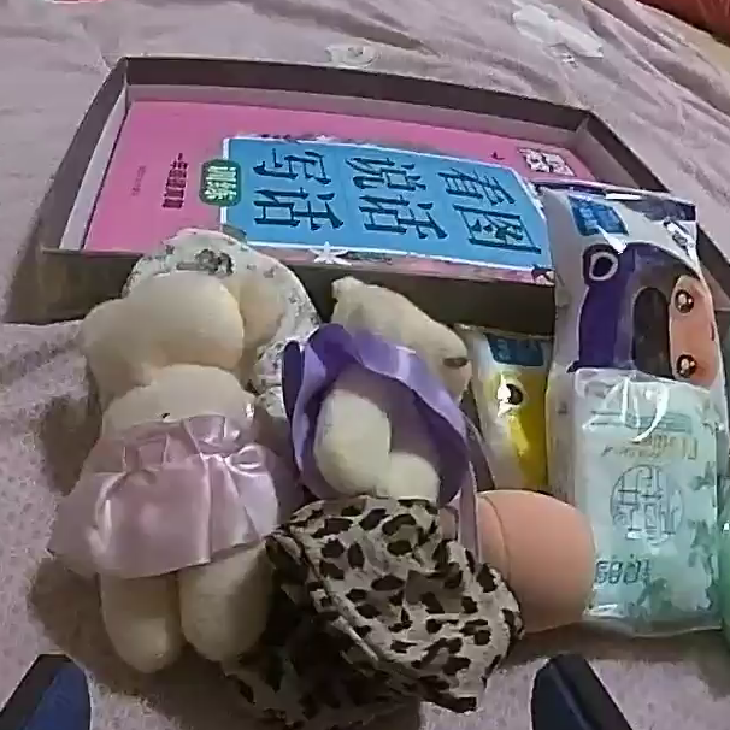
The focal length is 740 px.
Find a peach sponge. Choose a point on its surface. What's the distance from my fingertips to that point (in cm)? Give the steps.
Where the fingertips would meet: at (314, 663), depth ≈ 13.1 cm
Peach sponge: at (536, 557), depth ≈ 19.2 cm
Forward = object depth - fingertip depth = 19.2 - 13.1 = 6.1 cm
Right of the fingertips ≈ 5.9 cm
Down from the fingertips ≈ -1.2 cm
Straight-line distance = √(forward² + right² + down²) = √(6.1² + 5.9² + (-1.2)²) = 8.6 cm
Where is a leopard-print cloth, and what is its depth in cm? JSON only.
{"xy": [374, 629], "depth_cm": 15.0}
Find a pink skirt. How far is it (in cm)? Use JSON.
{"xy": [169, 472], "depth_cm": 17.6}
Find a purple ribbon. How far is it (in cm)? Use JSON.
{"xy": [306, 413], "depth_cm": 18.0}
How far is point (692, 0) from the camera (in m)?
0.861
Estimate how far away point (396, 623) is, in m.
0.155
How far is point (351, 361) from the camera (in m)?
0.182
